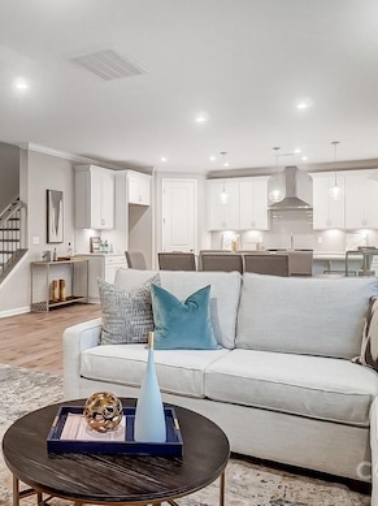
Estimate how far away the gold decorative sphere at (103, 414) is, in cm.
155.9
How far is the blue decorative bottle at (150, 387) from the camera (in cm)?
148.9
